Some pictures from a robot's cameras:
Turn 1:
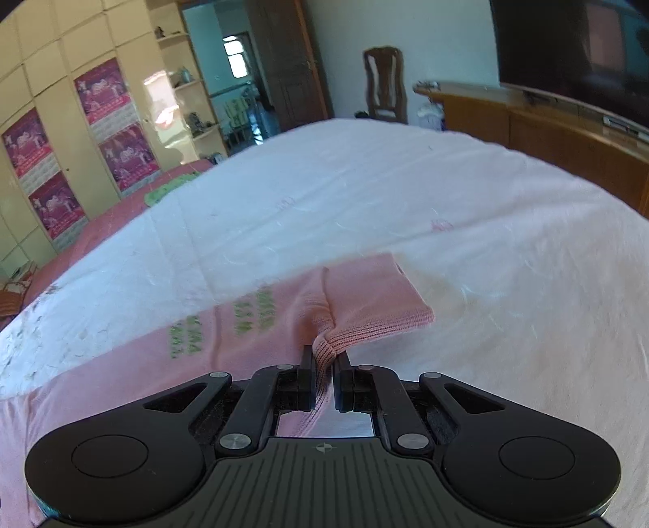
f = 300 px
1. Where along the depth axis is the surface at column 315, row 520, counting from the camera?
about 0.037 meters
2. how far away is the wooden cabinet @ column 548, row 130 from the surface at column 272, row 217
about 1.165 meters
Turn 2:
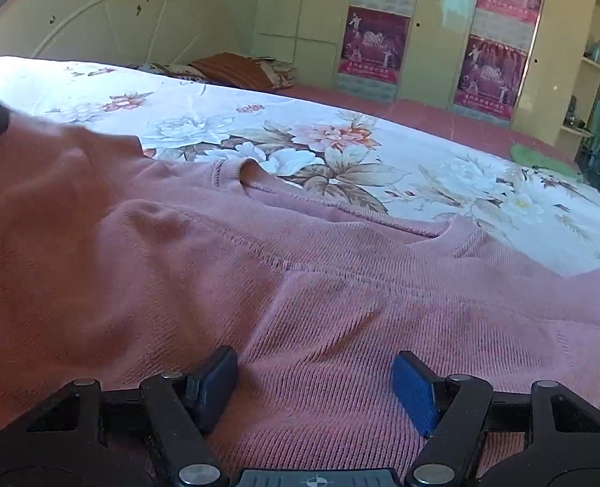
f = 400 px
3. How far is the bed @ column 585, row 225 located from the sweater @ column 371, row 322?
about 0.321 meters
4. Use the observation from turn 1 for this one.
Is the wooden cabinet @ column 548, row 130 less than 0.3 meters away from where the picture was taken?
no
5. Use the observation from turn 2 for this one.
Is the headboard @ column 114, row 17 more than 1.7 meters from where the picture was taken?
no
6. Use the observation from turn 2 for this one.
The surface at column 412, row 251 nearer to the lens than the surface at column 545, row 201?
yes
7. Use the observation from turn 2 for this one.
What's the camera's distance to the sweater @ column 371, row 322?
about 0.155 meters
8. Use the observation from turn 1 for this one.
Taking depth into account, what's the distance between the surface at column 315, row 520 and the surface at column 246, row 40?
about 5.138 meters
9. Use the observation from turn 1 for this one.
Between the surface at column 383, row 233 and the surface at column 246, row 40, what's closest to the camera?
the surface at column 383, row 233
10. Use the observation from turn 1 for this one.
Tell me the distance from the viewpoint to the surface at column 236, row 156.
about 0.549 meters
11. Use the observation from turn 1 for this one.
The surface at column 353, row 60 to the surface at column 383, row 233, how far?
about 2.459 meters
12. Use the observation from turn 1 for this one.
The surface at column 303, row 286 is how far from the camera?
about 0.242 meters
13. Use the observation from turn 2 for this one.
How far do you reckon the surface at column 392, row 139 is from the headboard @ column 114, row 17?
about 1.383 meters
